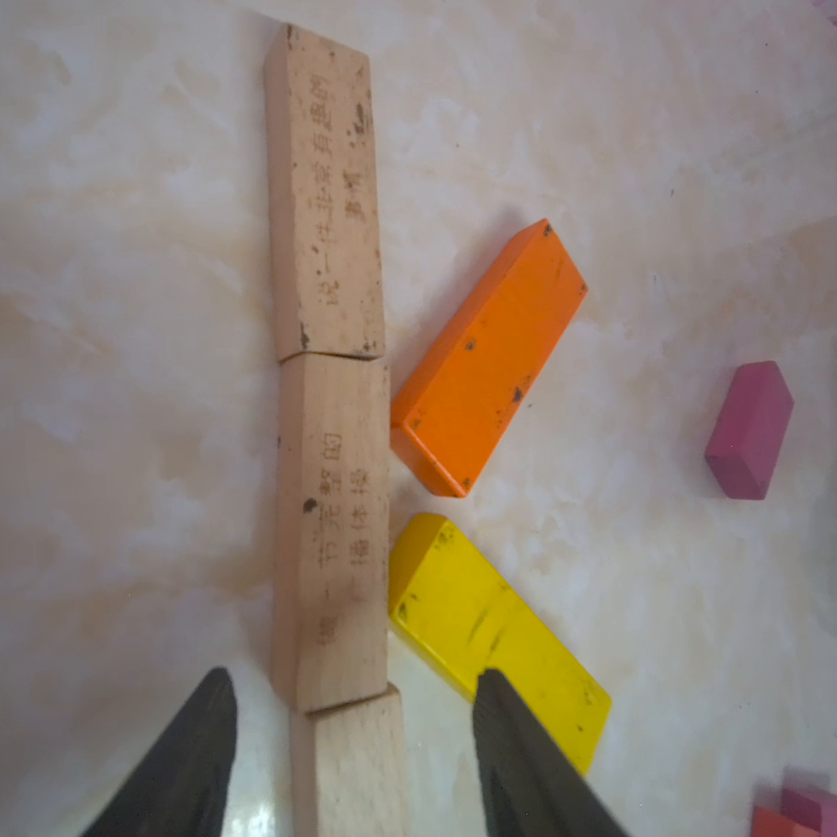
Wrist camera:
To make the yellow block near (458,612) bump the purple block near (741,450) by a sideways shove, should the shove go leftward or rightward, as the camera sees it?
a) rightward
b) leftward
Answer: a)
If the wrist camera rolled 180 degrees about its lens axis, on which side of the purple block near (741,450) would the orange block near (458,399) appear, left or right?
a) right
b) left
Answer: a)
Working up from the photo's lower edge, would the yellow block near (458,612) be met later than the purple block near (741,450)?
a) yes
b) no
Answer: b)
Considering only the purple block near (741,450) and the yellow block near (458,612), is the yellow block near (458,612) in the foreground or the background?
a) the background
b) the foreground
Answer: b)
